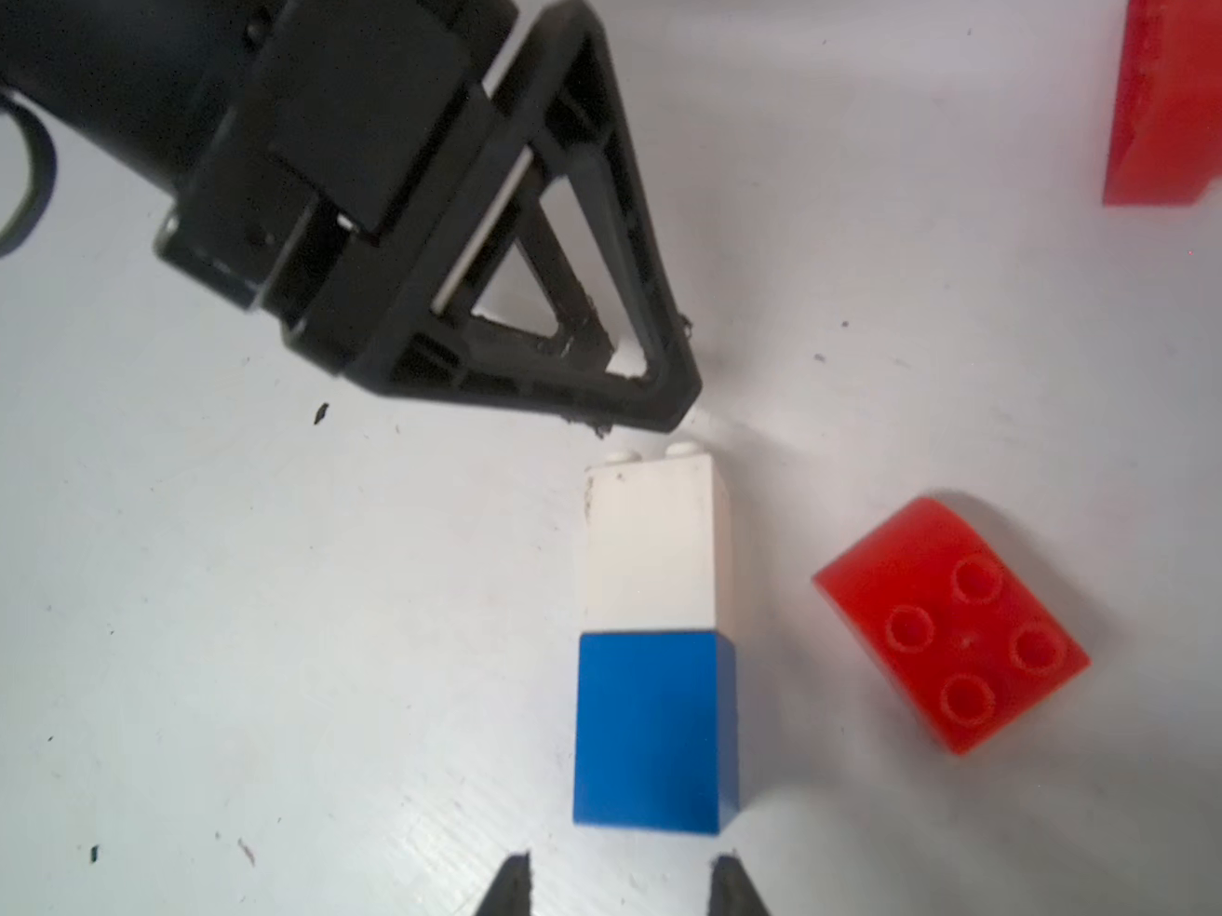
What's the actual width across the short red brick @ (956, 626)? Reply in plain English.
The short red brick @ (956, 626) measures 1.2 inches across.
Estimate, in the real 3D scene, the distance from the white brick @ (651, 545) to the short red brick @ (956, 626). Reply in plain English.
Measured in 3D, the distance from the white brick @ (651, 545) to the short red brick @ (956, 626) is 2.6 inches.
